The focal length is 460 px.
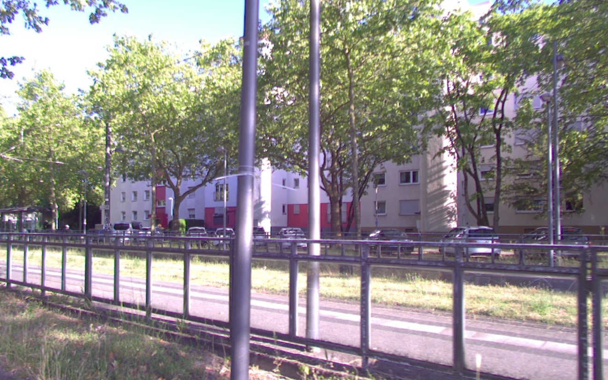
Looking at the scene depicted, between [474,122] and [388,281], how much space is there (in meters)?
24.5

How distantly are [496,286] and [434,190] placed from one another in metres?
28.3

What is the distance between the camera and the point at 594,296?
9.64 m

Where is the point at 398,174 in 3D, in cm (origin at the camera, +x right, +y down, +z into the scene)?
(889, -139, 4463)

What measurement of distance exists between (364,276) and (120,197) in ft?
197

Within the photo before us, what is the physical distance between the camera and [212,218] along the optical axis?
56.3 m

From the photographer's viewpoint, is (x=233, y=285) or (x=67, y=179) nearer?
(x=233, y=285)

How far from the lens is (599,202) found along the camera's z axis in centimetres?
3646

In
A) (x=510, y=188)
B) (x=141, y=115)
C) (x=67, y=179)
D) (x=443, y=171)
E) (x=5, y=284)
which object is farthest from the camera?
(x=67, y=179)

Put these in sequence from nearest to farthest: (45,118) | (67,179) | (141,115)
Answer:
(141,115) → (45,118) → (67,179)

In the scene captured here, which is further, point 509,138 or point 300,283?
point 509,138

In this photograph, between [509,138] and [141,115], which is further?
[509,138]

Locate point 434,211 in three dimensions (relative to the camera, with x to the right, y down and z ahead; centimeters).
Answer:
(1057, 173, 3847)

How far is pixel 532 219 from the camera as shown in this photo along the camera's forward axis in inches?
1520

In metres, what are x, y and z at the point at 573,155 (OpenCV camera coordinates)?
(13.88, -1.68, 25.08)

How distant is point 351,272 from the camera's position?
13363 mm

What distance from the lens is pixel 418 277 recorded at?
908 centimetres

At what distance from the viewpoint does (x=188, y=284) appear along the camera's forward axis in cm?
1044

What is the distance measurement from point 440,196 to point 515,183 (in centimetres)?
541

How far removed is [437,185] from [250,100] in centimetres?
3687

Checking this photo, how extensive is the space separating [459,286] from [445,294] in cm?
158

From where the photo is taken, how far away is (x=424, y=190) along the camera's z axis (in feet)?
128

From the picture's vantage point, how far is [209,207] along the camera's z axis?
186 ft
